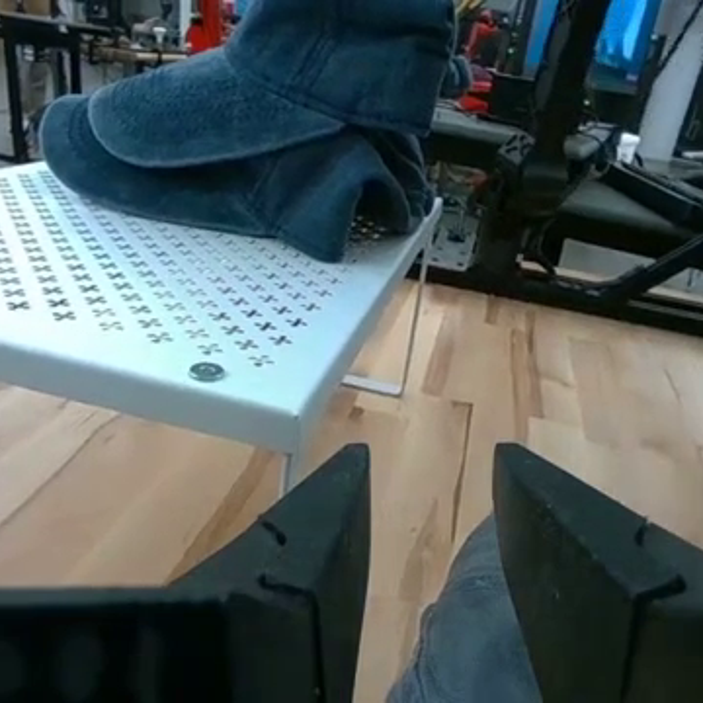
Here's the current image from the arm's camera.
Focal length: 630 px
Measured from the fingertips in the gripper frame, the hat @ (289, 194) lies 0.052m left, 0.026m up and 0.211m forward.
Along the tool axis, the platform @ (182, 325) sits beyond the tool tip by 0.090m.
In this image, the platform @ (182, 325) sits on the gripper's left.
